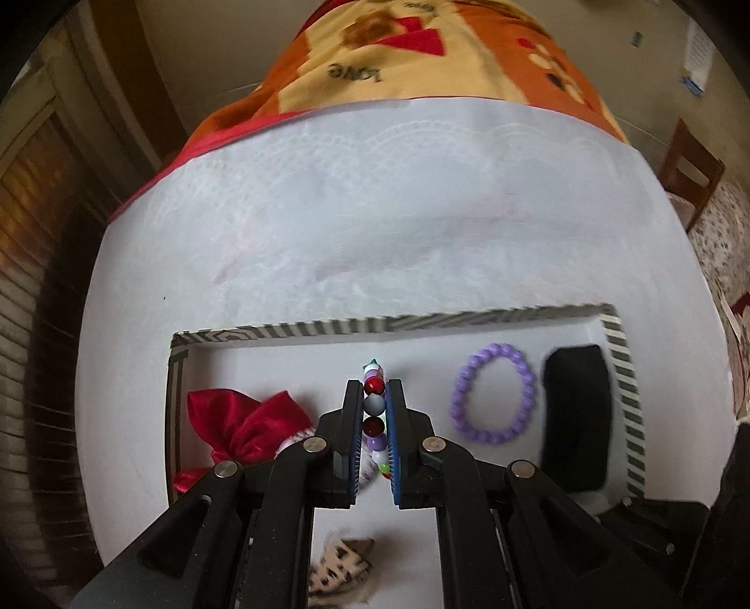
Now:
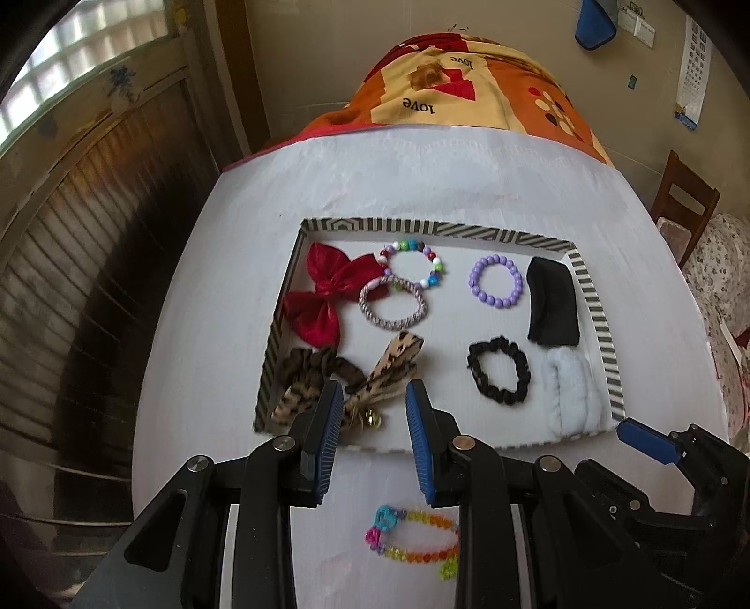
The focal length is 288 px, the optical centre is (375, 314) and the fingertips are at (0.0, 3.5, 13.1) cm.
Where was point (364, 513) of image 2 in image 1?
out of view
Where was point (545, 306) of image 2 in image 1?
[575, 442]
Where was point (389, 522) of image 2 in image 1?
out of view
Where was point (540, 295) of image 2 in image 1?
[566, 423]
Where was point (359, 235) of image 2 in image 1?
[262, 343]
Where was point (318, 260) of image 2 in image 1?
[203, 413]
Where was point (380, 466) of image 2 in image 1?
out of view
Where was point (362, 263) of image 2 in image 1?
[272, 411]
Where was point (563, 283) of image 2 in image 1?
[598, 392]
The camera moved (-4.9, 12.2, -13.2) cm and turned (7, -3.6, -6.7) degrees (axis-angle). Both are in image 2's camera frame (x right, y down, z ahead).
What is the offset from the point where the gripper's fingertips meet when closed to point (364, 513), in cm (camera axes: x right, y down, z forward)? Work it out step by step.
Same point in image 1: out of view, so can't triangulate
Depth ≈ 19.0 cm
Right of the camera ≈ -0.8 cm
Down from the camera ≈ 16.0 cm
Offset = (right, down, depth) - fingertips = (-0.8, 16.0, 19.0) - (0.0, 3.5, 13.1) = (-0.8, 12.5, 5.9) cm
If I closed now, would that point be between the fingertips? no
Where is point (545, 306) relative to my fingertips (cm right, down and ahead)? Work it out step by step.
Same point in image 1: (575, 442)
Lens distortion: too large to triangulate
Depth ≈ 25.7 cm
Right of the camera ≈ 17.4 cm
Down from the camera ≈ -0.8 cm
Offset = (right, down, depth) - fingertips = (17.4, -0.8, 25.7) - (0.0, 3.5, 13.1) = (17.4, -4.3, 12.6) cm
If I closed now, would that point be between the fingertips? no
